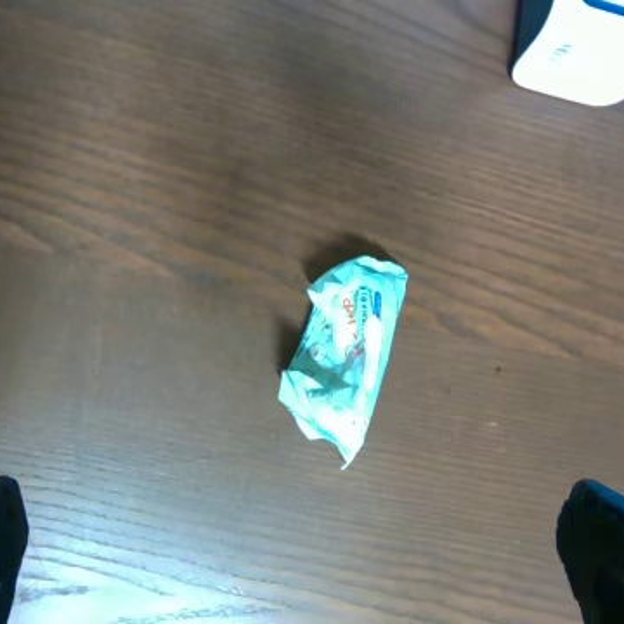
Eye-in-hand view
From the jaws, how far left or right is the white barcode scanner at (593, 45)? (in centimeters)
Just about 20 centimeters to the right.
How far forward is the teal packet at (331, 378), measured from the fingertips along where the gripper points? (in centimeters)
20 centimeters in the pointing direction.
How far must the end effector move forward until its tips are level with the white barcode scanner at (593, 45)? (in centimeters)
33 centimeters.
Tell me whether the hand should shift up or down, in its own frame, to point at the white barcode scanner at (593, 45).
Go up.
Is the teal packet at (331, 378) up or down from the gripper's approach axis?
The gripper should go down.
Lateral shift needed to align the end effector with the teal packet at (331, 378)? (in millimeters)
Just about 24 millimeters to the right.
